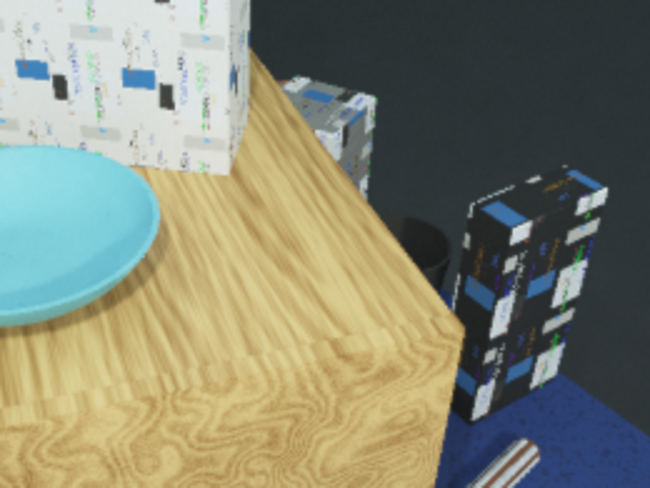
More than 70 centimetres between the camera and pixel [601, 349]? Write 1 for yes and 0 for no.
1

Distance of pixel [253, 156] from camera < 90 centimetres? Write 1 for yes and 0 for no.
1

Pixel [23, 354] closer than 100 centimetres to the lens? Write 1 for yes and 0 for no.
1

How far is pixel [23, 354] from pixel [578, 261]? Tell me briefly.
The distance of pixel [23, 354] from pixel [578, 261] is about 44.5 centimetres.

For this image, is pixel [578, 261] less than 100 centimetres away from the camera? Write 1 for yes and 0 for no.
1

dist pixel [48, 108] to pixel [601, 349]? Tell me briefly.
The distance of pixel [48, 108] from pixel [601, 349] is about 143.1 centimetres.

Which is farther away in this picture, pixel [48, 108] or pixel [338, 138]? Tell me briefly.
Checking pixel [48, 108] against pixel [338, 138], the farther from the camera turns out to be pixel [338, 138].

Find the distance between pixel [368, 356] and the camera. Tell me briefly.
From where the picture was taken, pixel [368, 356] is about 42.5 centimetres away.

